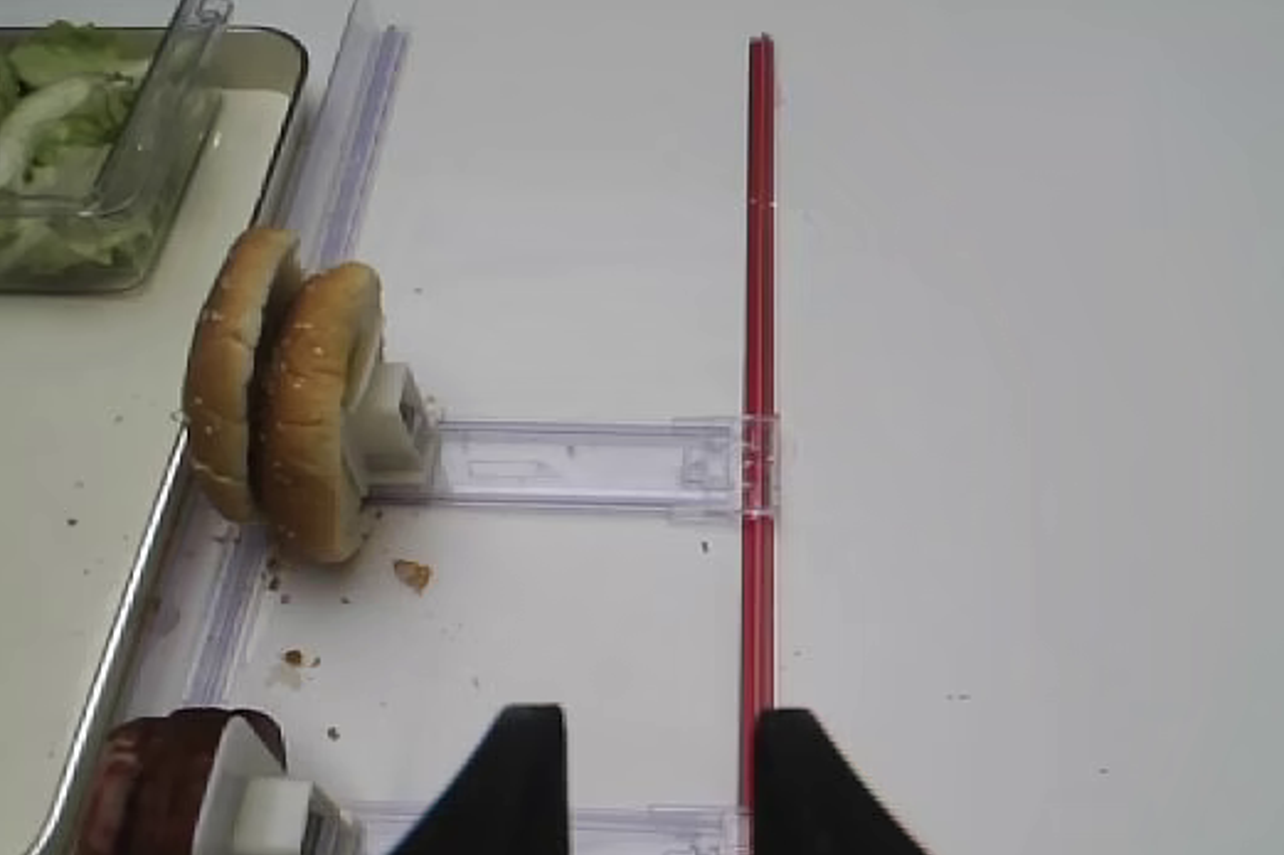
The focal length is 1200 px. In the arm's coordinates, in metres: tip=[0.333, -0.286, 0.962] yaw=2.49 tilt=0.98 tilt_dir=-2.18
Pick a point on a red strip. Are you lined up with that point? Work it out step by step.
Red strip: pixel (757, 333)
Where the gripper would land if it went straight down: below the picture
Offset right in the picture ≈ 0.024 m
Offset up in the picture ≈ 0.247 m
Picture right, in the arm's axes = (cos(yaw), sin(yaw)) = (cos(2.49), sin(2.49)) = (-0.795, 0.606)
Picture up, in the arm's axes = (-sin(yaw), cos(yaw)) = (-0.606, -0.795)
Move = offset right * picture right + offset up * picture up = 0.024 * (-0.795, 0.606) + 0.247 * (-0.606, -0.795) = (-0.169, -0.182) m
Goal = tip + move = (0.333, -0.286) + (-0.169, -0.182) = (0.164, -0.468) m
Distance to move = sqrt((-0.169)^2 + (-0.182)^2) = 0.248 m
Lined up (within 0.02 m)? 0.248 >= 0.02, so no
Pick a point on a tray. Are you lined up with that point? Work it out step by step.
Tray: pixel (45, 400)
Where the gripper would land if it went straight down: below the picture
Offset right in the picture ≈ -0.227 m
Offset up in the picture ≈ 0.220 m
Picture right, in the arm's axes = (cos(yaw), sin(yaw)) = (cos(2.49), sin(2.49)) = (-0.795, 0.606)
Picture up, in the arm's axes = (-sin(yaw), cos(yaw)) = (-0.606, -0.795)
Move = offset right * picture right + offset up * picture up = -0.227 * (-0.795, 0.606) + 0.220 * (-0.606, -0.795) = (0.047, -0.312) m
Goal = tip + move = (0.333, -0.286) + (0.047, -0.312) = (0.380, -0.598) m
Distance to move = sqrt(0.047^2 + (-0.312)^2) = 0.316 m
Lined up (within 0.02 m)? 0.316 >= 0.02, so no
